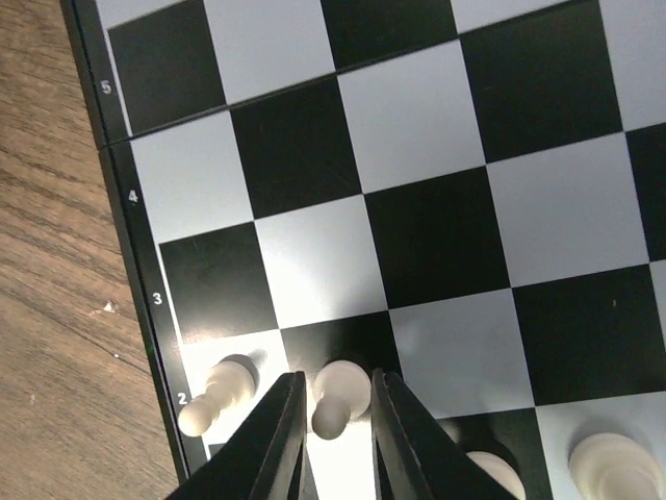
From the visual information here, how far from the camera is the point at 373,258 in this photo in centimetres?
10.9

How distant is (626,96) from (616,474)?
0.087 meters

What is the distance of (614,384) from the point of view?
10.0cm

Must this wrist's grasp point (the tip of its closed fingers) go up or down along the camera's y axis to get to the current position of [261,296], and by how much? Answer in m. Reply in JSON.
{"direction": "up", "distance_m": 0.021}

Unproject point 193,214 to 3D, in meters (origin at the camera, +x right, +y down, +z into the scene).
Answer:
(-0.040, -0.010, 0.118)

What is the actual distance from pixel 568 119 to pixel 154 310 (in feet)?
0.409

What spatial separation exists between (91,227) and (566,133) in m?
0.151

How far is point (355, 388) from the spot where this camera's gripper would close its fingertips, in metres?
0.011

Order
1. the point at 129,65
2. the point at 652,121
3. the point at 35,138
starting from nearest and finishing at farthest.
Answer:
the point at 652,121 → the point at 129,65 → the point at 35,138

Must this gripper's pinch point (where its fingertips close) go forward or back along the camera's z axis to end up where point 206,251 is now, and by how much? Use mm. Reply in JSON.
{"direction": "forward", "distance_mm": 23}

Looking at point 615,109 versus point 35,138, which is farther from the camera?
point 35,138

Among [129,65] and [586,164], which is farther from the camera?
[129,65]

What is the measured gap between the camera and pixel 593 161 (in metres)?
0.096

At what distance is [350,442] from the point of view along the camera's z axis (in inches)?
4.51

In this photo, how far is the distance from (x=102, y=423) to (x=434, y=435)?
5.46 inches

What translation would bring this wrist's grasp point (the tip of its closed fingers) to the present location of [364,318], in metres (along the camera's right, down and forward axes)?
(0.008, -0.016, 0.015)

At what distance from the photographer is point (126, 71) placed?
0.389ft

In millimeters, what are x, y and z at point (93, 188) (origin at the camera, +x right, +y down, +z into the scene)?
(-84, -22, 142)

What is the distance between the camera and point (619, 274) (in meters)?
0.097

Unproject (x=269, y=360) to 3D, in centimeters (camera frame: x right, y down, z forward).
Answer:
(-1.8, 3.2, 11.7)

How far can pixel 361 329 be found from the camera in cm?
11.1

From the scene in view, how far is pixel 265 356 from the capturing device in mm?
117

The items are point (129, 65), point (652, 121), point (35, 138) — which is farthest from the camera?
point (35, 138)

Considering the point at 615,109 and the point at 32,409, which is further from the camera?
the point at 32,409

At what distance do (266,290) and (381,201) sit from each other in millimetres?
41

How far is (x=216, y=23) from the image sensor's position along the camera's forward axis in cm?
11.2

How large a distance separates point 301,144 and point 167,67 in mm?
46
